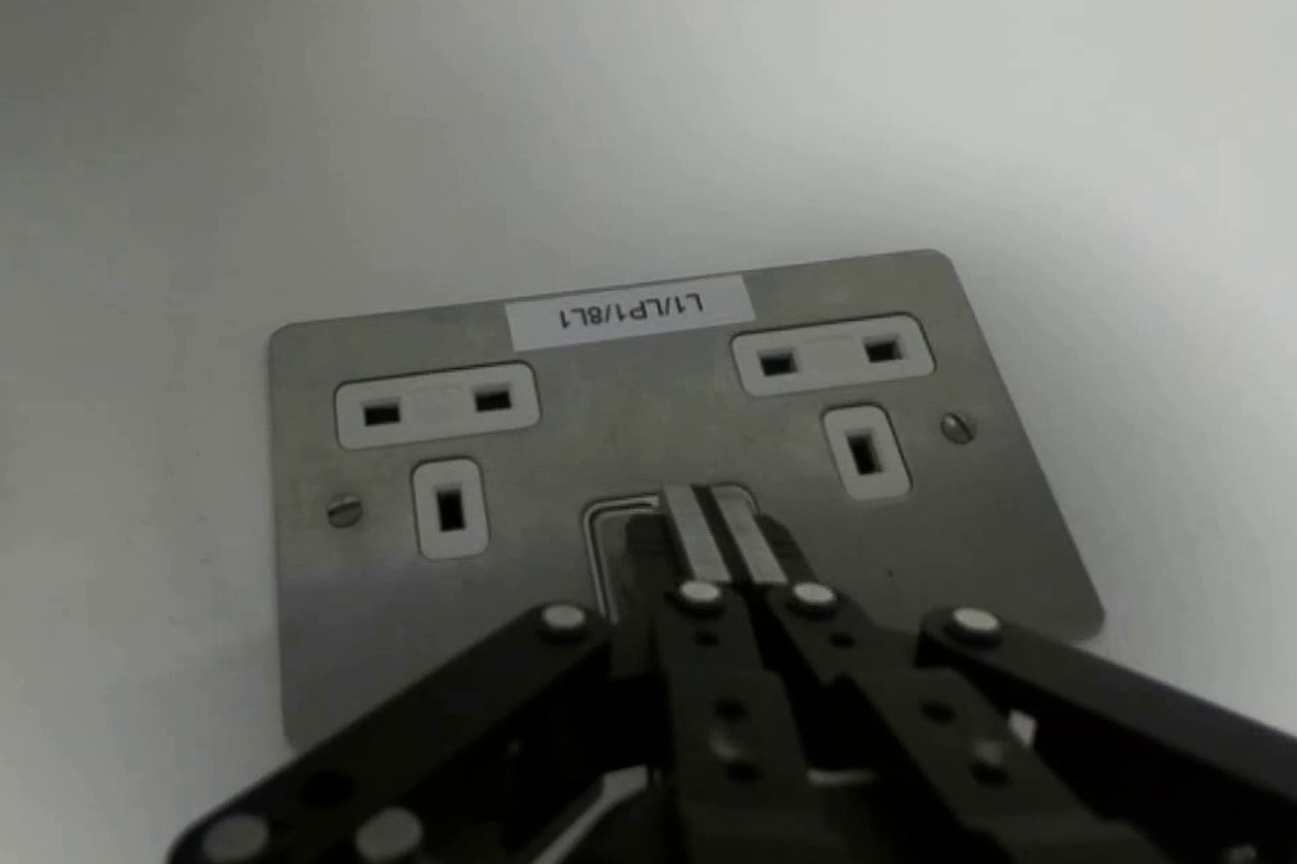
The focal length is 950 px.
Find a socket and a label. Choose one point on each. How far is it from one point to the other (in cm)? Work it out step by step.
Socket: at (642, 425), depth ≈ 18.8 cm
Label: at (628, 314), depth ≈ 20.0 cm
Difference in the image plane ≈ 2.4 cm
Depth difference = 20.0 − 18.8 = 1.2 cm
Distance = √(difference in the image plane² + depth difference²) = √(2.4² + 1.2²) = 2.7 cm
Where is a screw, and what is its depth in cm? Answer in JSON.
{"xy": [345, 509], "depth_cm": 18.0}
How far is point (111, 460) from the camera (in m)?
0.18
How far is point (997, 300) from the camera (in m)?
0.20
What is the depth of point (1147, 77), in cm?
23.1
